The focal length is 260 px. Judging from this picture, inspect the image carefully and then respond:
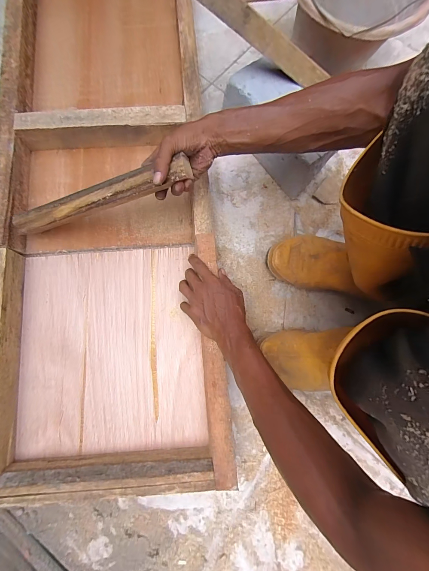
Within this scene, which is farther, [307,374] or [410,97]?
[307,374]

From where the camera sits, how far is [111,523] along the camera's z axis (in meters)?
0.438

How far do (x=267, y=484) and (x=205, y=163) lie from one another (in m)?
0.555

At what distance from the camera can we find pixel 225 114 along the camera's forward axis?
1.220 feet

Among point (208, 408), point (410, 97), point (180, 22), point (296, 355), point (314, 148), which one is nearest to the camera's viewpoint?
point (410, 97)

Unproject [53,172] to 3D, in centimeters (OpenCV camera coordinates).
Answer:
(-35.0, -24.4, 51.4)

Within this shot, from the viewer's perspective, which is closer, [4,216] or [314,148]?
[314,148]

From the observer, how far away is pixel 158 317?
0.490 m

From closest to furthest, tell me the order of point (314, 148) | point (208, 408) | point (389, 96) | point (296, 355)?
point (389, 96)
point (314, 148)
point (208, 408)
point (296, 355)

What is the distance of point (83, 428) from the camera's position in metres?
0.440

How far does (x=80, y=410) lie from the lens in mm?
442

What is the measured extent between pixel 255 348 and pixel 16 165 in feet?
1.805

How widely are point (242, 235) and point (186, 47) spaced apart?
410 millimetres

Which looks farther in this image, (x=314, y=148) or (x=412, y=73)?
(x=314, y=148)

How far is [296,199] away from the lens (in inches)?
22.76

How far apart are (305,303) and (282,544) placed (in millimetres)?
416

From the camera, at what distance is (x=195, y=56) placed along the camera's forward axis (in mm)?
538

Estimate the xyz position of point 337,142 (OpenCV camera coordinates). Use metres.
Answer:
(0.161, -0.194, 0.374)

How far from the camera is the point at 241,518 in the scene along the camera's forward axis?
471 mm

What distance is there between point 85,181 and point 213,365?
17.96 inches

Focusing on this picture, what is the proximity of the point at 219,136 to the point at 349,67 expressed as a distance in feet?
1.208

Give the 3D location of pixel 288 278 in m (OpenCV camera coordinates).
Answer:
(0.131, -0.013, 0.513)

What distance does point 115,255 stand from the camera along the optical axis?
1.631 ft
